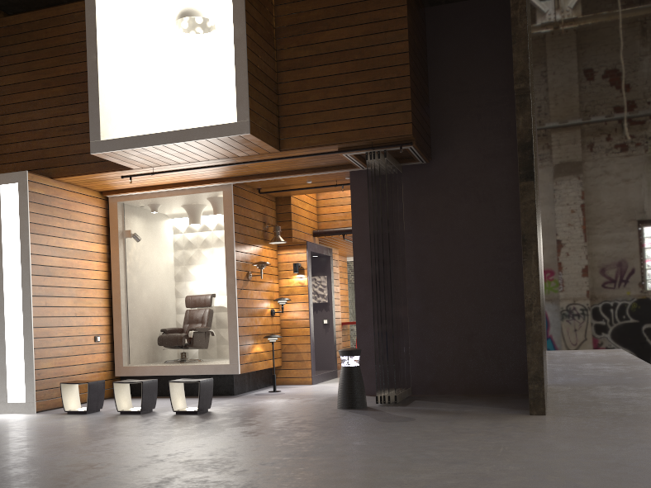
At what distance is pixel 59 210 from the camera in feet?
32.4

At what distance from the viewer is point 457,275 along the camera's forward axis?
9504 millimetres

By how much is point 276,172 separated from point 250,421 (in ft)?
12.4

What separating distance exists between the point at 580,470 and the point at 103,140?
6298 millimetres

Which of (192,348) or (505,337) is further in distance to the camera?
(192,348)

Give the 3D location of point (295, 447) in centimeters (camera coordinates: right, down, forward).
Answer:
(-24, 165, 584)

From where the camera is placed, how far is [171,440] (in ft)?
21.1

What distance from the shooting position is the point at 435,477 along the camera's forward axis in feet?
14.9

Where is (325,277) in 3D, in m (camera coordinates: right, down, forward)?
(-0.01, 0.59, 12.99)

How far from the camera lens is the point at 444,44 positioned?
984 centimetres

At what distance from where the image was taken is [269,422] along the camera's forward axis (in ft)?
24.2

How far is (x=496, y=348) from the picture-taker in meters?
9.27

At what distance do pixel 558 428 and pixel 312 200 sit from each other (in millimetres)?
7517

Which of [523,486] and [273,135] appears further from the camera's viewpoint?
[273,135]

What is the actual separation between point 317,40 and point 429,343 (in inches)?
158

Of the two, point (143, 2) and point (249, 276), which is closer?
point (143, 2)

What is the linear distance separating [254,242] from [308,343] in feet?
6.28

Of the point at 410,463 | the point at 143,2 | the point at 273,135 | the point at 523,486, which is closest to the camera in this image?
the point at 523,486

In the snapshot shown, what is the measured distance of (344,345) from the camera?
664 inches

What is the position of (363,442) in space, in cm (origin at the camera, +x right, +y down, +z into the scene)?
(31, 164, 593)

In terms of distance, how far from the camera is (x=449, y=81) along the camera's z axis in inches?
384

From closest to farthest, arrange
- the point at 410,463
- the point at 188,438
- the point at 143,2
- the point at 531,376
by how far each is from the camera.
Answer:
the point at 410,463 < the point at 188,438 < the point at 531,376 < the point at 143,2

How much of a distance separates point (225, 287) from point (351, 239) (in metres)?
2.83
